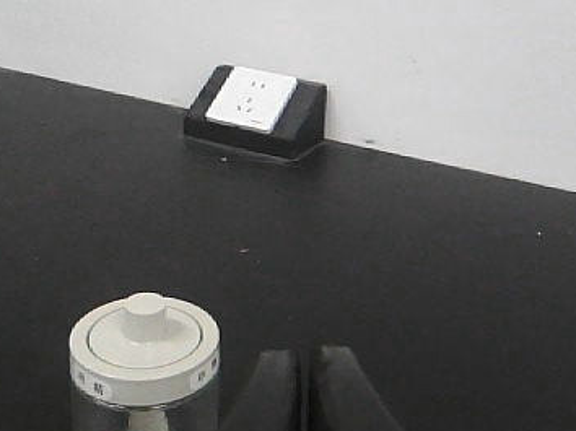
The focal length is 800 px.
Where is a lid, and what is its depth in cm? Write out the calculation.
Pixel: (144, 348)
Opposite edges: (70, 349), (217, 349)
Size in pixels = 217 - 70 = 147 px
Real size ≈ 7.6 cm
Distance from the camera = focal length × real size / size in pixels = 800 × 7.6 / 147 = 41.4 cm
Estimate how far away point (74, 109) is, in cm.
100.5
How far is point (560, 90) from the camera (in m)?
0.829
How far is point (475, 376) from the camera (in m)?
0.556
